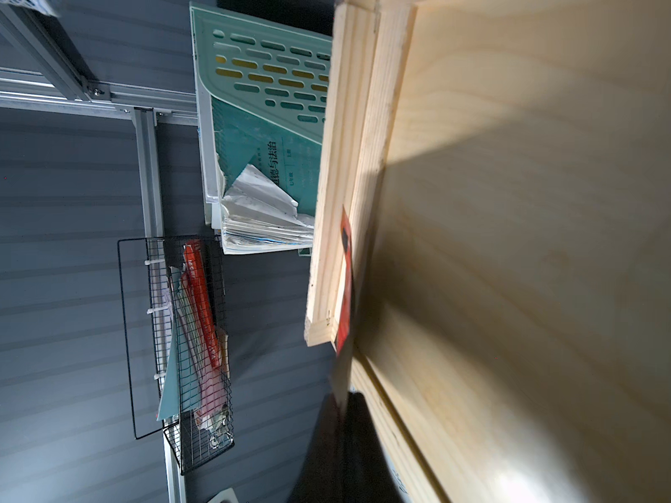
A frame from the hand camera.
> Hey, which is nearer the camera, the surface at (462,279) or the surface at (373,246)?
surface at (462,279)
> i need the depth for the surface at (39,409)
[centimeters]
51.8
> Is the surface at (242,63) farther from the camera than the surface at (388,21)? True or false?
True
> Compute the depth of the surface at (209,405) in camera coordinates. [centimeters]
48.7
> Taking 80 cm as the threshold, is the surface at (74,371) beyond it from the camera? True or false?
False
